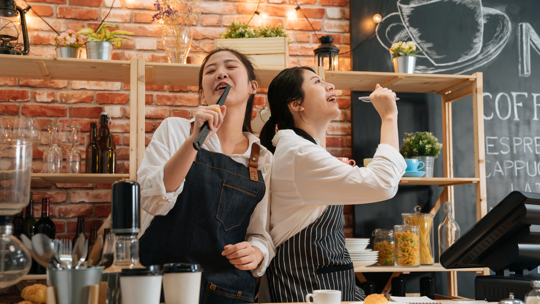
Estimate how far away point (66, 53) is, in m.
2.094
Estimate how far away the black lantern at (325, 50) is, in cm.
237.9
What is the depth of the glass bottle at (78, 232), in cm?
220.7
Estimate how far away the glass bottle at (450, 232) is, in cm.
235.9
